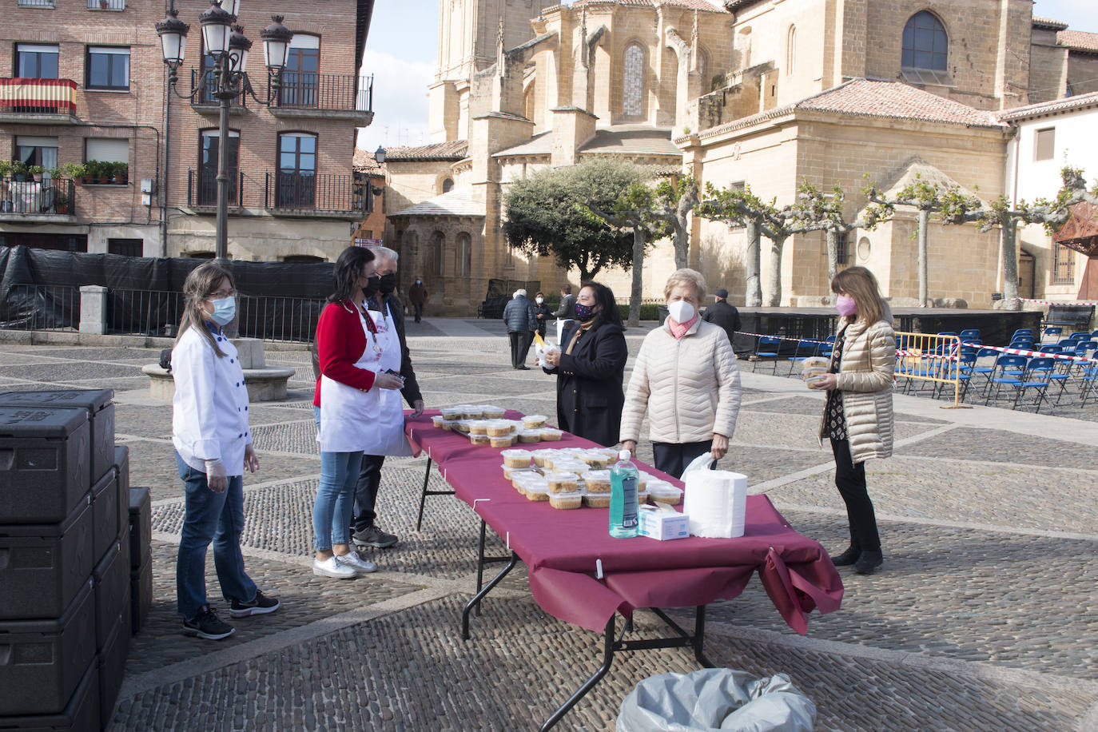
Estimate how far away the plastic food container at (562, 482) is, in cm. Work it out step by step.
Opposite edges: (547, 481), (579, 479)
True span ≈ 13.0 cm
Span in the image = √((579 - 547)² + (481 - 479)²) = 32 px
Focal length ≈ 920 px
Distance from the camera = focal length · true span / span in the image = 920 · 13.0 / 32 = 373.8 cm
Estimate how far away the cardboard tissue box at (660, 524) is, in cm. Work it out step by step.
Opposite edges: (638, 521), (688, 526)
True span ≈ 17.9 cm
Span in the image = √((688 - 638)² + (526 - 521)²) = 50 px
Distance from the camera = focal length · true span / span in the image = 920 · 17.9 / 50 = 329.4 cm
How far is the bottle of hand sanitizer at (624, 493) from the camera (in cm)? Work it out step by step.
Opposite edges: (625, 449), (623, 537)
True span ≈ 31.8 cm
Span in the image = √((625 - 623)² + (537 - 449)²) = 88 px
Distance from the camera = focal length · true span / span in the image = 920 · 31.8 / 88 = 332.5 cm
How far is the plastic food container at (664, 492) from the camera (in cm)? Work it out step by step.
Opposite edges: (646, 489), (682, 496)
True span ≈ 15.0 cm
Span in the image = √((682 - 646)² + (496 - 489)²) = 37 px
Distance from the camera = focal length · true span / span in the image = 920 · 15.0 / 37 = 373.0 cm
